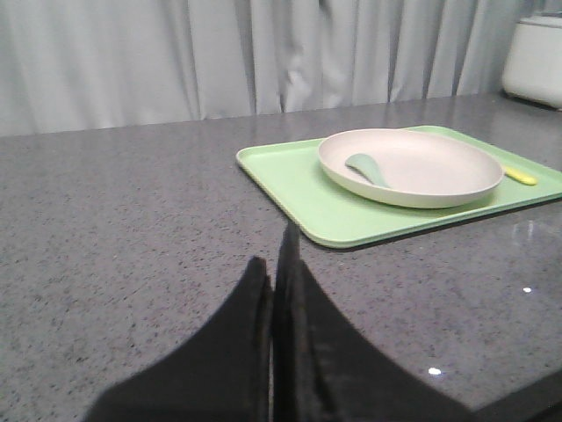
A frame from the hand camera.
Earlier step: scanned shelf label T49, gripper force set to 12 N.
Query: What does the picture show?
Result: A dark pointed gripper part is in front of a speckled grey counter, with a light green board holding a pale bowl with a green utensil in it.
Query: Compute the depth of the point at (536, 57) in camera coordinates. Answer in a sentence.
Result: The camera is separated from the point at (536, 57) by 90.8 cm.
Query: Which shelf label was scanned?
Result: Label T49
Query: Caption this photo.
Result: A pale bowl rests on a green board on a speckled counter.
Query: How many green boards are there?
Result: There is one green board.
